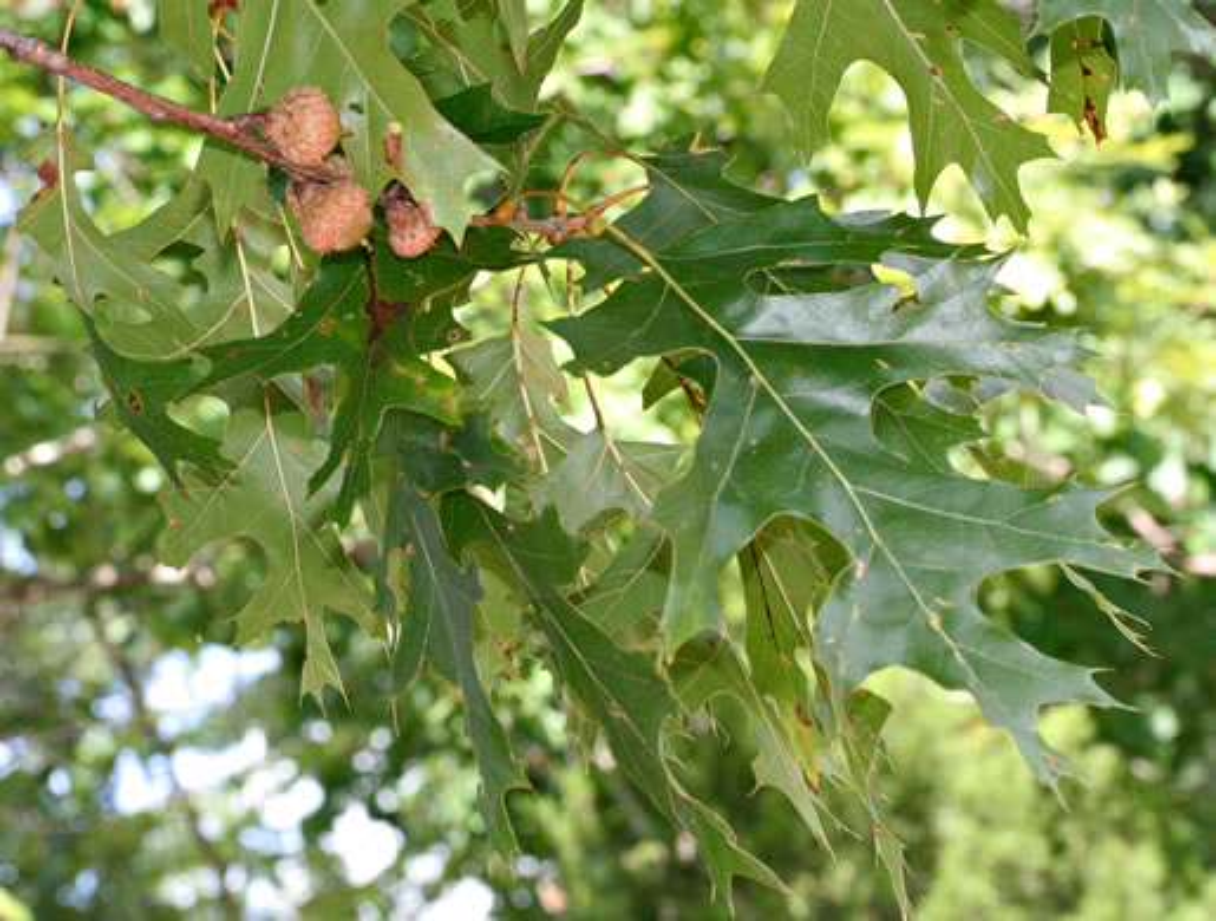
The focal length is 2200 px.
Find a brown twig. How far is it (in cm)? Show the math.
Pixel: (556, 220)
Edges: (471, 225), (648, 190)
Size in pixels = √((648 − 471)² + (225 − 190)²) = 180 px
True size ≈ 4.2 cm
Depth = focal length × true size / size in pixels = 2200 × 4.2 / 180 = 51.3 cm
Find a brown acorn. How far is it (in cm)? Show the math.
Pixel: (303, 126)
Edges: (298, 88), (308, 164)
Size in pixels = √((308 − 298)² + (164 − 88)²) = 77 px
True size ≈ 1.6 cm
Depth = focal length × true size / size in pixels = 2200 × 1.6 / 77 = 45.7 cm
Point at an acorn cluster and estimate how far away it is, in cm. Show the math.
Pixel: (341, 192)
Edges: (272, 109), (407, 258)
Size in pixels = √((407 − 272)² + (258 − 109)²) = 201 px
True size ≈ 4.3 cm
Depth = focal length × true size / size in pixels = 2200 × 4.3 / 201 = 47.1 cm
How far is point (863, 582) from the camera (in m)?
0.435
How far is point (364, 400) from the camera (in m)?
0.468
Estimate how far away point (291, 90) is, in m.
0.468
